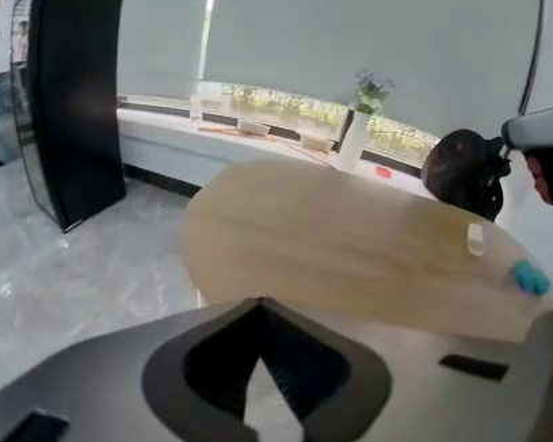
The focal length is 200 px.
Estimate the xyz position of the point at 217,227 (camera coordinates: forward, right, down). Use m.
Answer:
(0.277, -0.082, 0.009)

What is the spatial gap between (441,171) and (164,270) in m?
1.207

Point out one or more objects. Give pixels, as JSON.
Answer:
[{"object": "tall black cabinet", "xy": [75, 92]}]

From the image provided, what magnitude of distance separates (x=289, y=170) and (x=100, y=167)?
880 mm

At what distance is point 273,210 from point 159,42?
50.78 inches

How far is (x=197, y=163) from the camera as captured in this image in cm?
95.5

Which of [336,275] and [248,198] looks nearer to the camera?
[336,275]

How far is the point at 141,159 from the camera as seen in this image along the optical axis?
1.030 m

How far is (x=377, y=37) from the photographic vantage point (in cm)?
65.5

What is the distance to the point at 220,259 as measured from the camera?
233 mm

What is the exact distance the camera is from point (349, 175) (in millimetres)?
571

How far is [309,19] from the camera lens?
66.5 centimetres

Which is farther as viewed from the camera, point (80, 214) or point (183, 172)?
point (183, 172)

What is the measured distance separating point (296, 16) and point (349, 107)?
493mm

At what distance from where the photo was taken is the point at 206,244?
24.6 centimetres

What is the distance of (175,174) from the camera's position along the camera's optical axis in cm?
102.7

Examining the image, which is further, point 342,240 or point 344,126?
point 344,126

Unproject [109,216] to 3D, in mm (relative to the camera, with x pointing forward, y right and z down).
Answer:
(815, -818, -7)
